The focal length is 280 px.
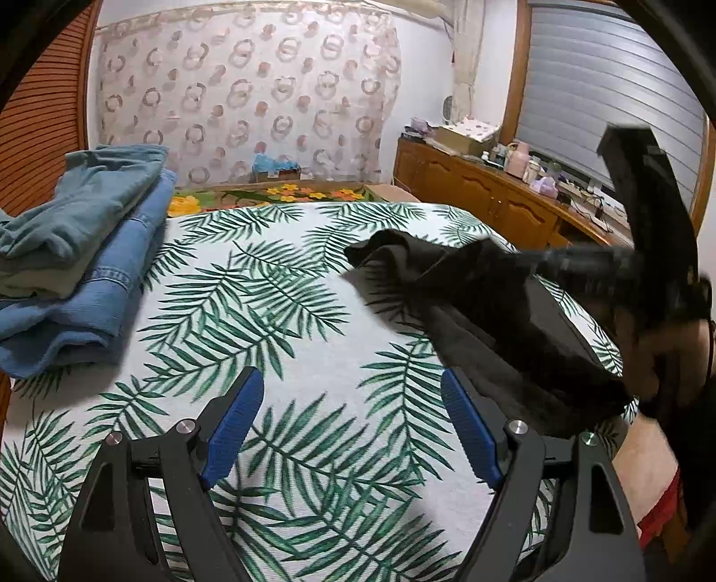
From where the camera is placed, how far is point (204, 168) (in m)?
1.560

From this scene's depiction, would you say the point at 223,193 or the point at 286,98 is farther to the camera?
the point at 286,98

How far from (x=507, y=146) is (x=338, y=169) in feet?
3.983

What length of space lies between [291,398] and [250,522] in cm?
7.9

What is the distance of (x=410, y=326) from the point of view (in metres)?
0.219

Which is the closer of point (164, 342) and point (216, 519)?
point (216, 519)

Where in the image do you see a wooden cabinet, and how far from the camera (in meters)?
[483,197], 1.336 meters

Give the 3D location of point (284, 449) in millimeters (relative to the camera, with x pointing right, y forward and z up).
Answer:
(-35, 132, -79)

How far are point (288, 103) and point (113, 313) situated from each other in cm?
192.6

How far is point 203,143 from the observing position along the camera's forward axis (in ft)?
4.759

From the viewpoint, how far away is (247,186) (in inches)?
47.56

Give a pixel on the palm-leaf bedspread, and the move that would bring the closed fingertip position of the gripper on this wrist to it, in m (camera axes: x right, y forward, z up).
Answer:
[287, 358], offset (-0.042, 0.049, -0.003)

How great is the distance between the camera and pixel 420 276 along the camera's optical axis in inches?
8.68

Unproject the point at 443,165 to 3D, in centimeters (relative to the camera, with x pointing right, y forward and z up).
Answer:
(58.9, 154.6, 86.8)

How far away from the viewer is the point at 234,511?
3.89 inches

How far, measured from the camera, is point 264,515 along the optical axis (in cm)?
10.1

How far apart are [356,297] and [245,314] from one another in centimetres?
9.4

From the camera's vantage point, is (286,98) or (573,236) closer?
(573,236)

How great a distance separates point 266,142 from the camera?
1.617 metres
